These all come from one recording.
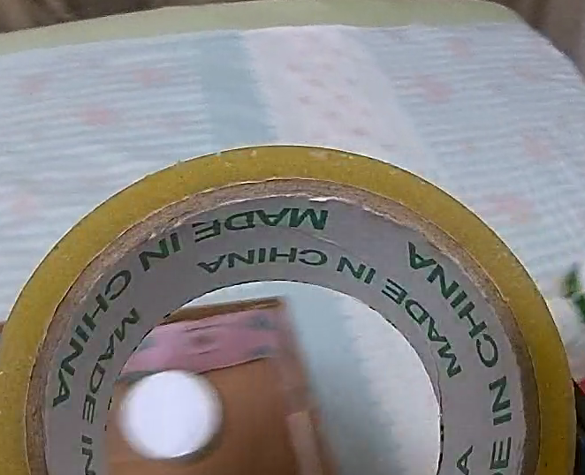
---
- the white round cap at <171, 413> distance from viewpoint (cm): 42.6
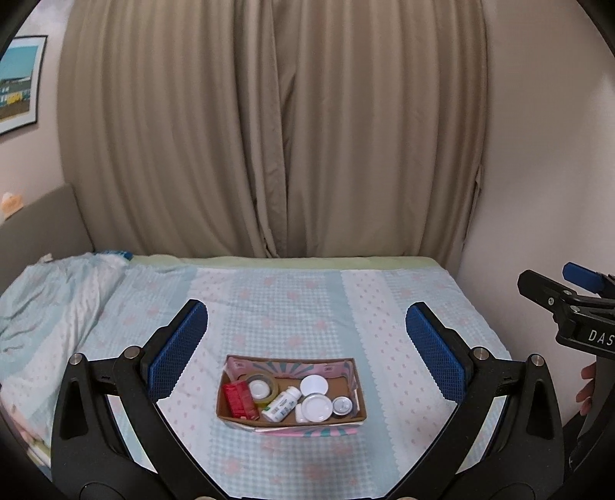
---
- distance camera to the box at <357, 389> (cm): 47.7
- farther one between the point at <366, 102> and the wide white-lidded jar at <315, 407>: point at <366, 102>
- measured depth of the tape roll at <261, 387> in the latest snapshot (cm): 52.1
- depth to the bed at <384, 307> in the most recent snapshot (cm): 85.9
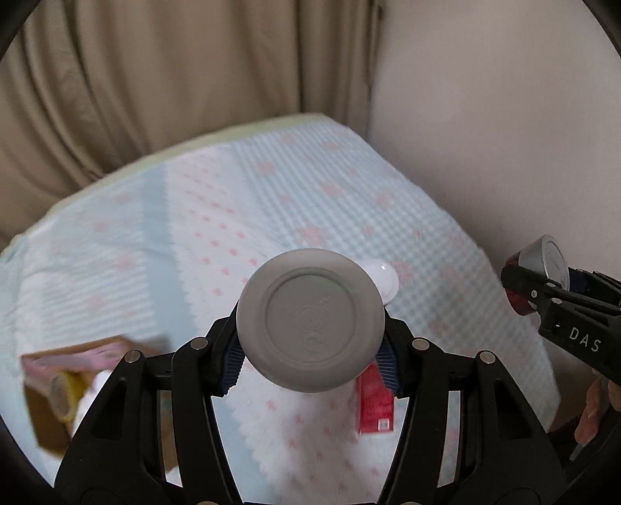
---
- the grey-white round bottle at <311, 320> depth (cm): 8.6
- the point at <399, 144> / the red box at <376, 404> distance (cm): 68.7
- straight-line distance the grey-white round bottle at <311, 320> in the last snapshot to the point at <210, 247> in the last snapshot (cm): 36.3
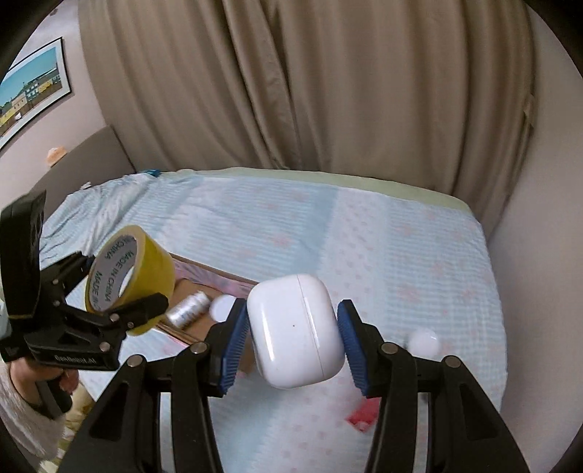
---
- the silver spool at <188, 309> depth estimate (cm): 45.7
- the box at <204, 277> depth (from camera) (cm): 50.7
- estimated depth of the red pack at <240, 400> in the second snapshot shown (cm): 46.0
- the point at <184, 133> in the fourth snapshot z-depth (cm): 91.5
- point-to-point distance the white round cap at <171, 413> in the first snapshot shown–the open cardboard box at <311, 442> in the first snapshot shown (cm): 12.9
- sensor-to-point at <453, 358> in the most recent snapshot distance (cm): 6.1
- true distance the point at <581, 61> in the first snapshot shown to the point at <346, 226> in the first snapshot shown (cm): 104.8
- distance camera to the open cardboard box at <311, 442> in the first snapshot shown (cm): 36.2
